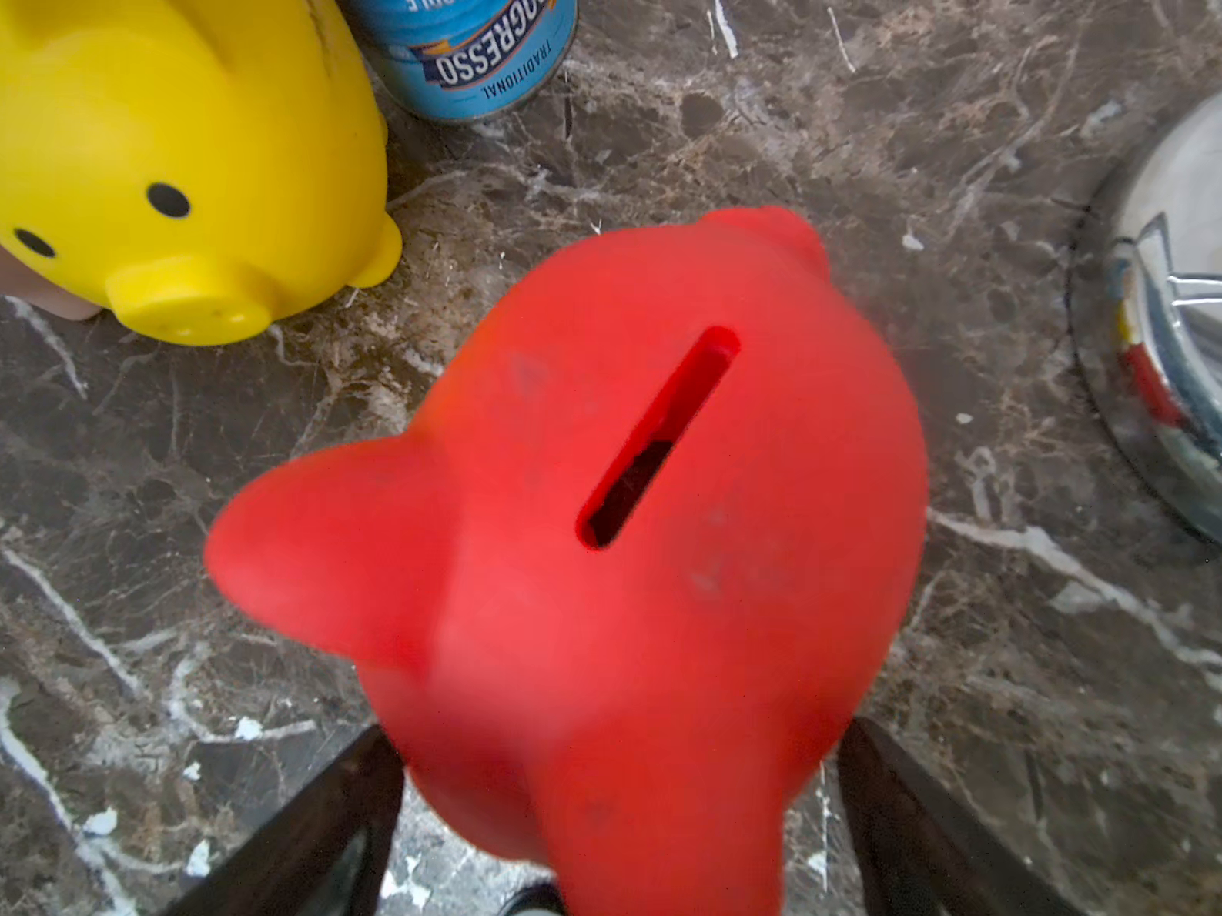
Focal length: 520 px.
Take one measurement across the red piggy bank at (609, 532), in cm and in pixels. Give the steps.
True size ≈ 7.4 cm
Endpoints: (466, 343), (802, 786)
Size in the image = sqrt((802 - 466)^2 + (786 - 343)^2) = 556 px
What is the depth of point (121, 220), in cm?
11.9
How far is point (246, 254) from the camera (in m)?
0.13
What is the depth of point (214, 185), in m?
0.12
